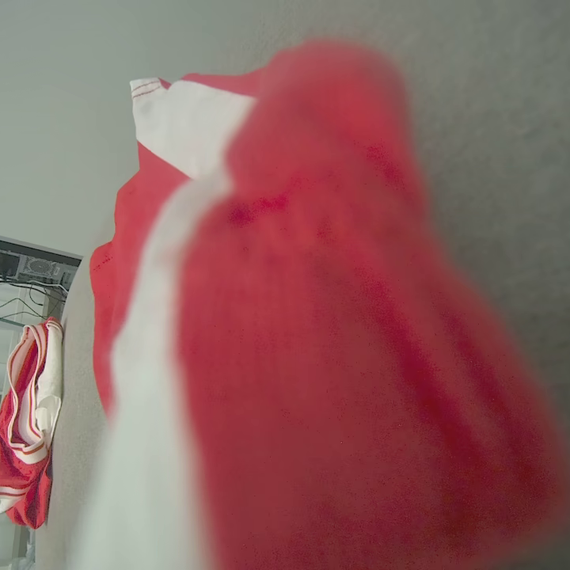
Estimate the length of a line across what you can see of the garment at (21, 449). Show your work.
True span ≈ 20.9 cm
Endpoints: (13, 521), (36, 325)
Span in the image = √((36 - 13)² + (521 - 325)²) = 197 px
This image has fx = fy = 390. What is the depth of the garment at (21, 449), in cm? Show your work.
Distance = focal length × true span / span in the image = 390 × 20.9 / 197 = 41.4 cm
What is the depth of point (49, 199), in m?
0.837
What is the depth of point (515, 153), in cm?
8.1
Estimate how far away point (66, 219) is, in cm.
90.7
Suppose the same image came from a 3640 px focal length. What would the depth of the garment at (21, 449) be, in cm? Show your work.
Distance = focal length × true span / span in the image = 3640 × 20.9 / 197 = 386.2 cm
